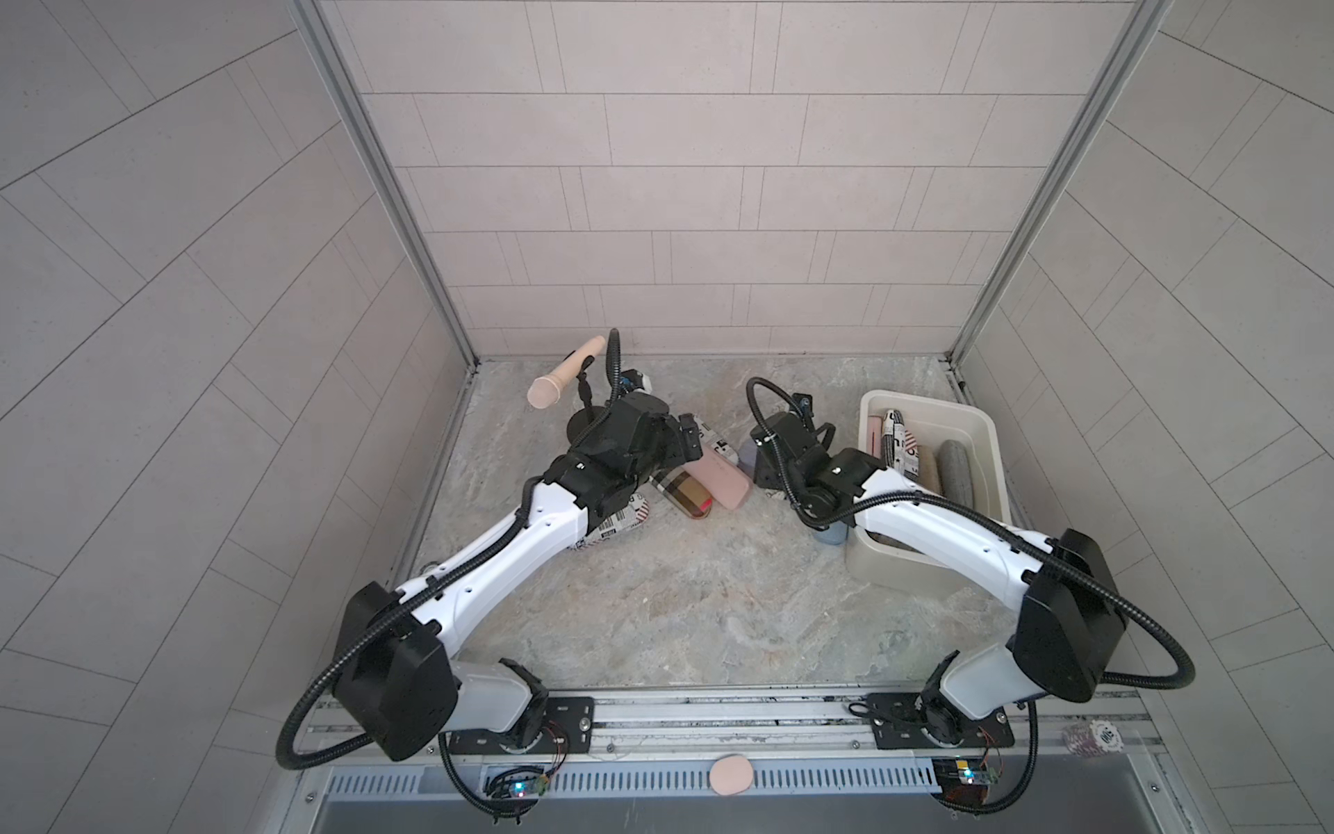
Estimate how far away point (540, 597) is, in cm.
85.8
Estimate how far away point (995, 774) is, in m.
0.693
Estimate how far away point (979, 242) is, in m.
1.035
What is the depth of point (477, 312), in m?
1.168
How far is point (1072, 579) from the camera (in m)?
0.418
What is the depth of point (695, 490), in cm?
97.4
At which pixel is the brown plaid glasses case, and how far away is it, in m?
(676, 482), 0.964 m
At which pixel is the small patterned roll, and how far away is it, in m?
(1097, 738), 0.674 m
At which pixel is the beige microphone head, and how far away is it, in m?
(545, 390), 0.824 m
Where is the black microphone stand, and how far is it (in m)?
(585, 390), 0.986 m
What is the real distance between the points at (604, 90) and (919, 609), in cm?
99.3
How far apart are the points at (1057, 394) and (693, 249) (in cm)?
73.9
